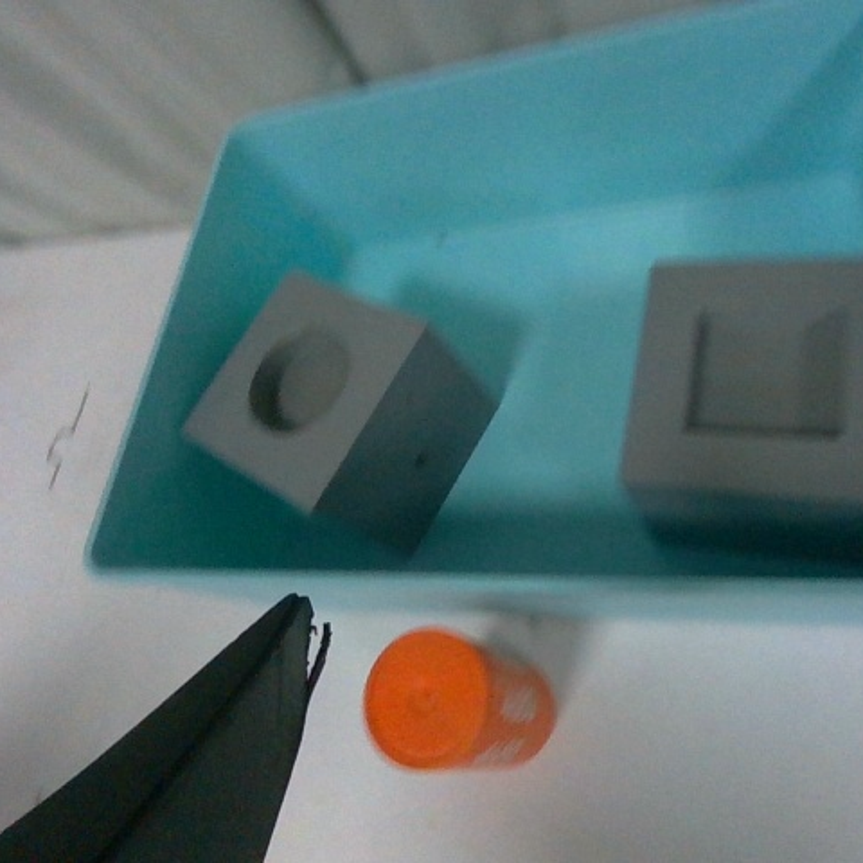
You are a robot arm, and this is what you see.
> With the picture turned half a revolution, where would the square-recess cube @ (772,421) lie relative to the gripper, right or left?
left
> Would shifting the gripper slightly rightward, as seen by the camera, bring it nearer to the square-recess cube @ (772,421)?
yes
